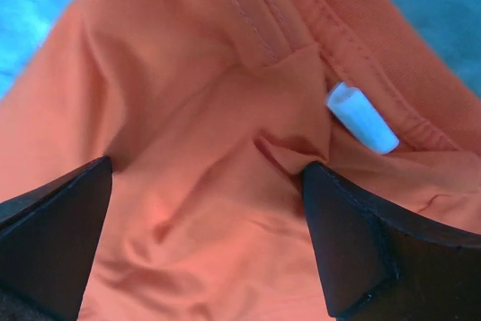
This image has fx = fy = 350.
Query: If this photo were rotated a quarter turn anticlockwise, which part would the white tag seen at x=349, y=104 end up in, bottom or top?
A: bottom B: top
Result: B
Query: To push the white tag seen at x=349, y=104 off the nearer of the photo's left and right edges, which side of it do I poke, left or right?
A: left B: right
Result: A
